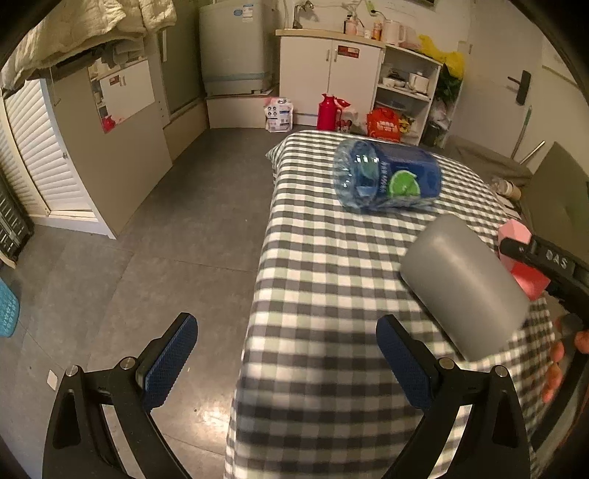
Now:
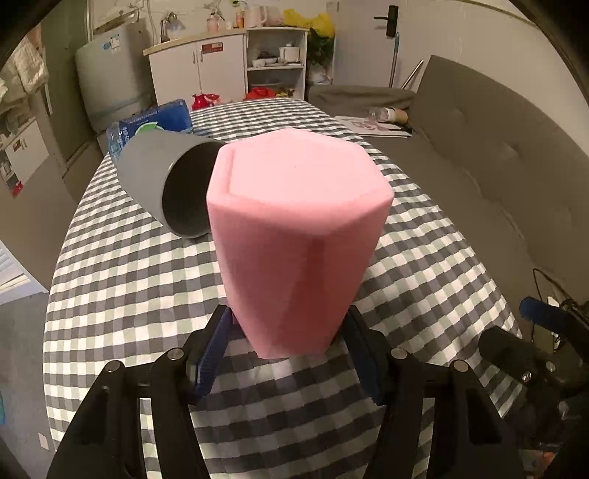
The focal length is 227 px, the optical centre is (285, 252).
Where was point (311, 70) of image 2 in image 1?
[434, 105]
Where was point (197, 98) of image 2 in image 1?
[327, 98]
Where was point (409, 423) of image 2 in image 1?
on the gripper
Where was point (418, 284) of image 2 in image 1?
[538, 406]
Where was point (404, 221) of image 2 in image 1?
[544, 358]
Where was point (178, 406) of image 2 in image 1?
on the gripper
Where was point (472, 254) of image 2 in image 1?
out of view
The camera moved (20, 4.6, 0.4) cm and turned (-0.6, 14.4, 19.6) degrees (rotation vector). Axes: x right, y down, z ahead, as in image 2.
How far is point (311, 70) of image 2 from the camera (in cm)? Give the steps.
Match in image 1: (434, 105)
Lens distortion: too large to triangulate
Depth by eye ≈ 155.9 cm
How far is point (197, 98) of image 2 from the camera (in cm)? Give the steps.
Match in image 1: (327, 98)
Lens distortion: too large to triangulate
Depth by eye ≈ 110.2 cm
